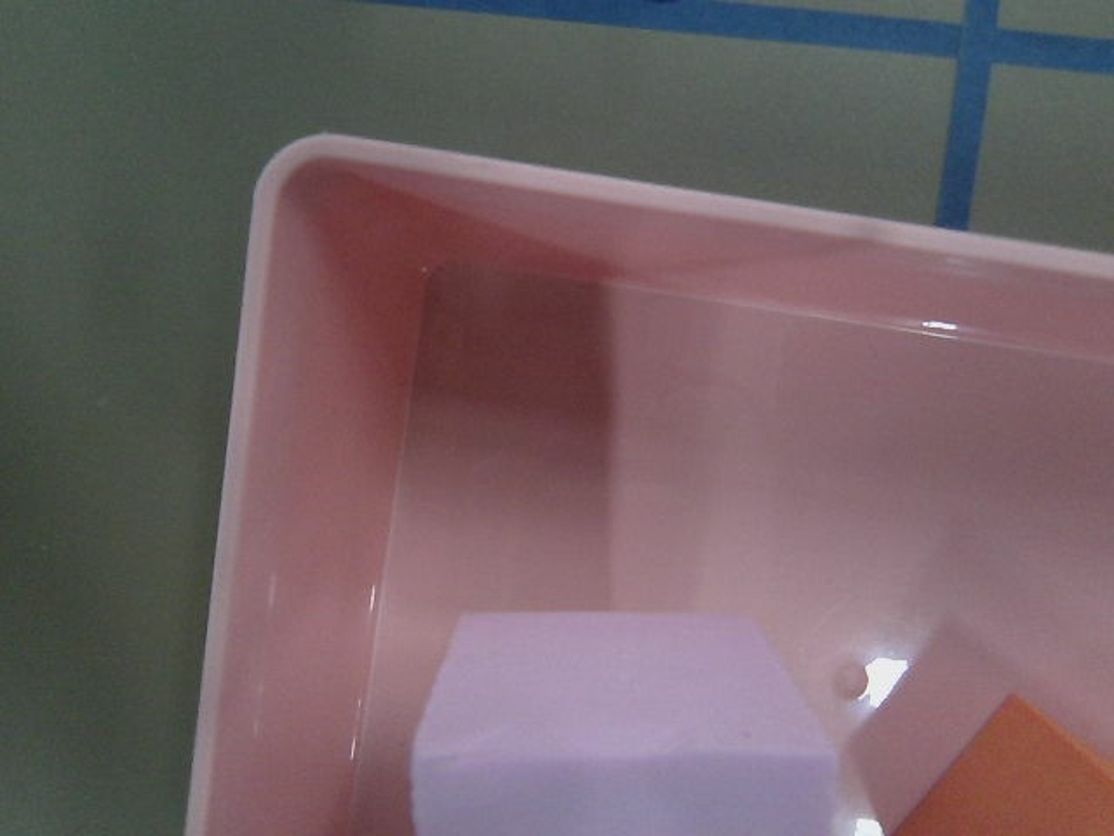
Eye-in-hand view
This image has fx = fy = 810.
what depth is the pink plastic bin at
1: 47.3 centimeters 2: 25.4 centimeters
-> 2
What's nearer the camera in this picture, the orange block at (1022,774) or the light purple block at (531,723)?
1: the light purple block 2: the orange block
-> 1
